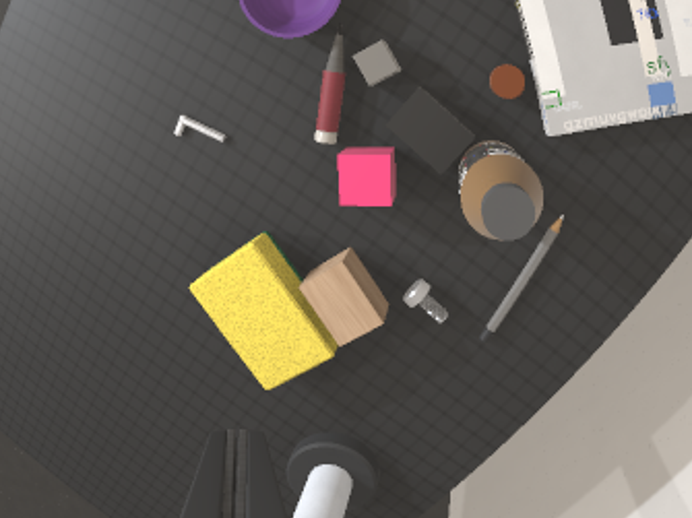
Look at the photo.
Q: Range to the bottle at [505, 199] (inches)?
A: 11.8 inches
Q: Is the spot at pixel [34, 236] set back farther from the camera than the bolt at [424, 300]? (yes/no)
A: Yes
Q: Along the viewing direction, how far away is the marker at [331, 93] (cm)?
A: 40.3 centimetres
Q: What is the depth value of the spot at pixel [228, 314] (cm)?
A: 45.1 centimetres
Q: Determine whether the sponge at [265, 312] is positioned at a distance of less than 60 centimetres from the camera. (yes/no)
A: Yes
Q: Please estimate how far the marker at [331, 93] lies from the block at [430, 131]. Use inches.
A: 3.1 inches
